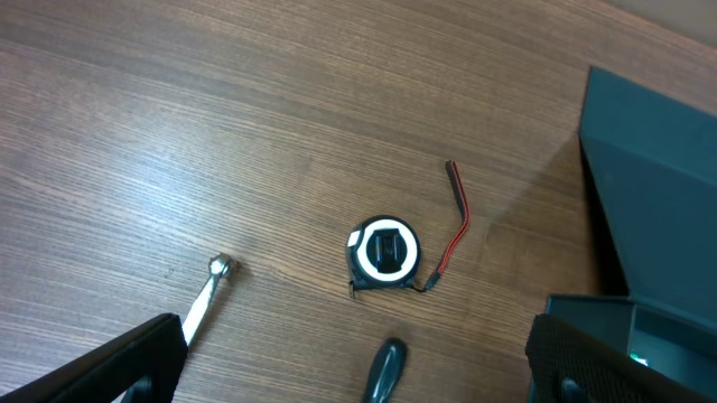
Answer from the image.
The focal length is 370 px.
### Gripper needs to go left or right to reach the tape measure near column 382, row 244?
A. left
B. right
B

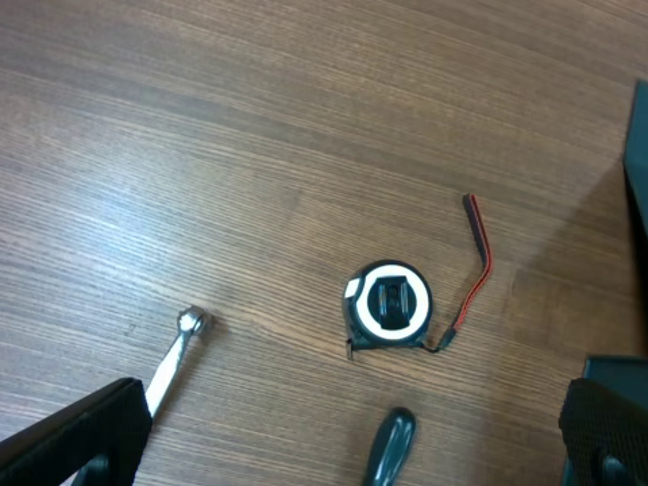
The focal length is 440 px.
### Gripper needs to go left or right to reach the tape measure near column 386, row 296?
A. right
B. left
A

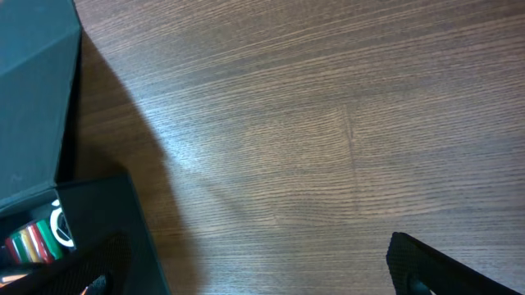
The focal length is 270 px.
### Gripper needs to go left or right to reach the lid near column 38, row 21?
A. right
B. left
B

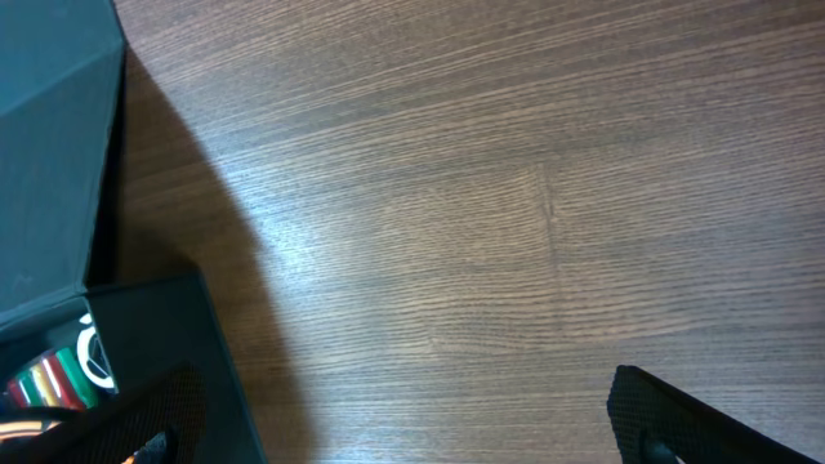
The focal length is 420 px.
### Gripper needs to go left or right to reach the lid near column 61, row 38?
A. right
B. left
B

